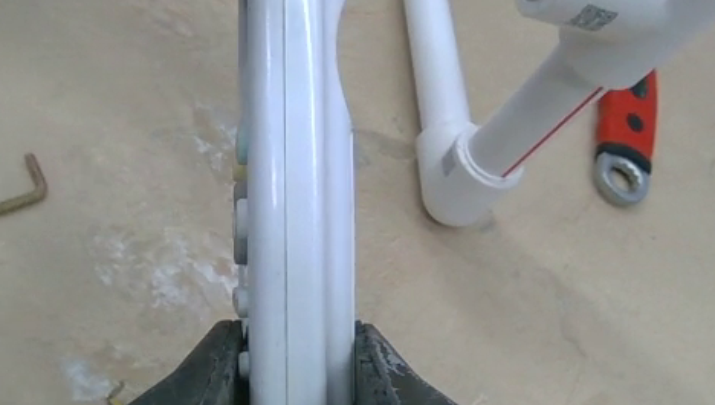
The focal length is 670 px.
- How much distance separates the camera from the remote control at 297,155?
A. 10.1in
B. 4.6in
C. 48.7in
D. 22.2in
- B.
- How much distance separates the camera from point 485,92?
A. 15.5in
B. 10.1in
- A.
- How much distance separates the camera from the red-handled wrench at 622,136?
A. 15.5in
B. 25.5in
- A.
- How much distance separates the camera from point 275,188?
A. 4.6in
B. 14.1in
C. 2.6in
D. 8.0in
- A.
